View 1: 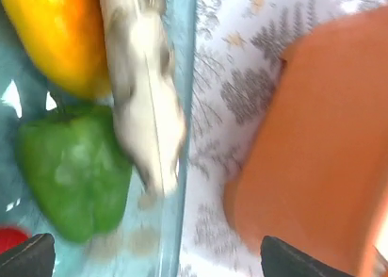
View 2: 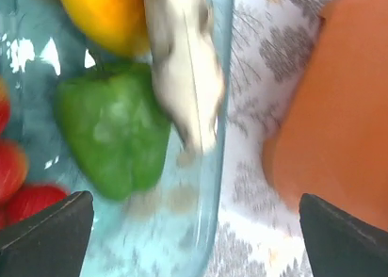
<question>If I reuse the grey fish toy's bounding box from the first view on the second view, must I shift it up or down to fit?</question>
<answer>up</answer>
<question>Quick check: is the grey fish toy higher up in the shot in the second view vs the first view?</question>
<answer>yes</answer>
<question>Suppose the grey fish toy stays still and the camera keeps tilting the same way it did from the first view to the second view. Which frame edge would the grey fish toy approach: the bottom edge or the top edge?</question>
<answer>the top edge</answer>
